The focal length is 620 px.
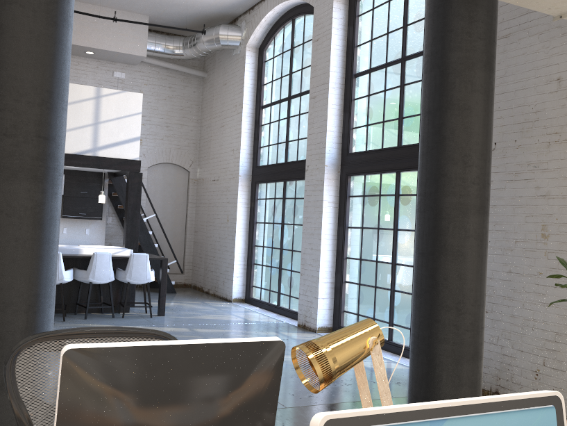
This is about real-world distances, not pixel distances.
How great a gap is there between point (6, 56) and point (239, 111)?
8520 millimetres

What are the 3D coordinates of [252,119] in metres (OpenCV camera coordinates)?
(-0.58, -1.73, 11.41)

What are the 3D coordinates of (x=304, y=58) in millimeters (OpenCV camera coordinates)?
(338, -2509, 9996)

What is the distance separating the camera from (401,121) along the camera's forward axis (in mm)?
7647

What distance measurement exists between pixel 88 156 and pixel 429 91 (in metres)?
6.53

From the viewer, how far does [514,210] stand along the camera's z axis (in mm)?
5640

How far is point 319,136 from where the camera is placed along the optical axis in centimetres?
879

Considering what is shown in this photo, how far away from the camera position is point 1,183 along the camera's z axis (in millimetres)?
3003

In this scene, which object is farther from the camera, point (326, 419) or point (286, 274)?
point (286, 274)

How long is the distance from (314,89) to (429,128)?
15.2 ft

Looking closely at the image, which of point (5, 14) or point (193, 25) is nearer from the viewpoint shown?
point (5, 14)

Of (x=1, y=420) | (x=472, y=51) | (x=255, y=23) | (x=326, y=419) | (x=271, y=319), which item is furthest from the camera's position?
(x=255, y=23)

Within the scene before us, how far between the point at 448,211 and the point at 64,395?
3652 mm

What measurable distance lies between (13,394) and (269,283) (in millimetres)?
8799

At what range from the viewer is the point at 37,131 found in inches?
122

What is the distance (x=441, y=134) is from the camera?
4.49m

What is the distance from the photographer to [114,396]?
3.98 ft

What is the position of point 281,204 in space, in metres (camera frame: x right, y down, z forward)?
(-0.04, -0.14, 10.43)

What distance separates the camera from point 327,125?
8.63 m

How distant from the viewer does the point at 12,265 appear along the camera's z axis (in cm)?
303

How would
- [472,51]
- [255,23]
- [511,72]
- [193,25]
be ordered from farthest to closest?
[193,25], [255,23], [511,72], [472,51]

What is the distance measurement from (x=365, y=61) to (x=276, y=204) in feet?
10.3

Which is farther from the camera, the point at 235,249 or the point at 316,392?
the point at 235,249
